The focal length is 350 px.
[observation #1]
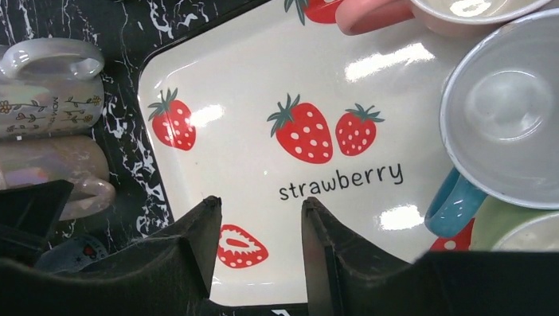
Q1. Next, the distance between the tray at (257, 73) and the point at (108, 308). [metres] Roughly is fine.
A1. About 0.27 m

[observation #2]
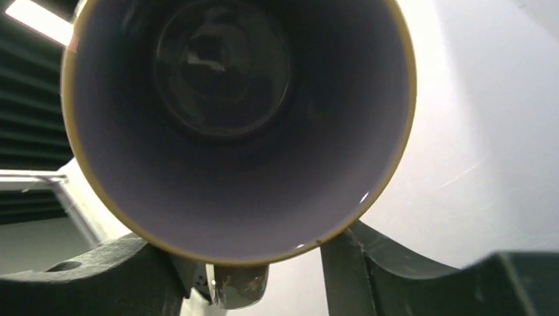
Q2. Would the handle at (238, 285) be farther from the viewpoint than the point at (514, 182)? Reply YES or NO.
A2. NO

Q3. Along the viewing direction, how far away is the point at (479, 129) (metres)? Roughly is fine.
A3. About 0.71 m

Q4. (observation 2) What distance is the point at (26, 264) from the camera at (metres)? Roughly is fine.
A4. About 2.96 m

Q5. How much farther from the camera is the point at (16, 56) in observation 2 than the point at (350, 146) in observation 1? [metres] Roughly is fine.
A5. 1.84 m

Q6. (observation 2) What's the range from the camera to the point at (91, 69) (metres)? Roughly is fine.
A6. About 0.08 m

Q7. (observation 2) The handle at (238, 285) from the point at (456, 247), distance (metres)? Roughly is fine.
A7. About 0.70 m

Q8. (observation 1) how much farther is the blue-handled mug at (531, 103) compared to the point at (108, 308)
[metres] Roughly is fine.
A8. About 0.17 m

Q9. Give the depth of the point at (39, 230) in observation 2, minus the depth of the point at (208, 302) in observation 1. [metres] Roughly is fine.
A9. 2.94 m

